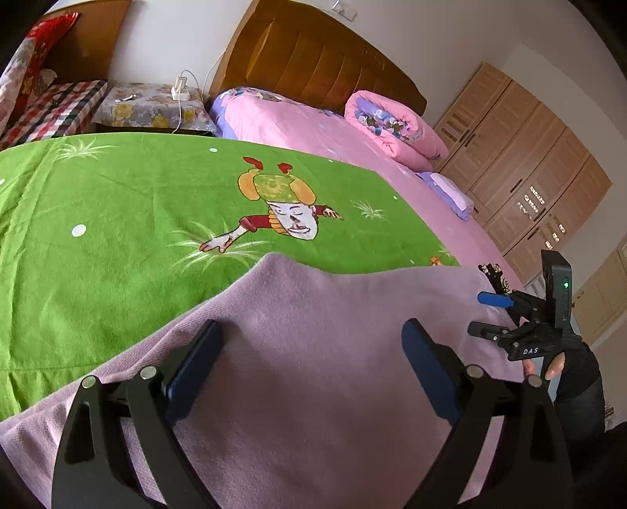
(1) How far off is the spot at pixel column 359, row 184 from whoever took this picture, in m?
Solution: 0.418
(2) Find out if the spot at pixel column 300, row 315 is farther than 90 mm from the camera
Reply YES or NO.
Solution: YES
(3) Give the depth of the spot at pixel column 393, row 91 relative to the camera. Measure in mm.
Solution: 1524
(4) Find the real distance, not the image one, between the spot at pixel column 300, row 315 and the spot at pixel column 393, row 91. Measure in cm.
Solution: 204.2
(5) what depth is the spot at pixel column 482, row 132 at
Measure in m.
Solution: 1.965
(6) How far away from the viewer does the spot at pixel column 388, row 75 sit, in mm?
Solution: 1390
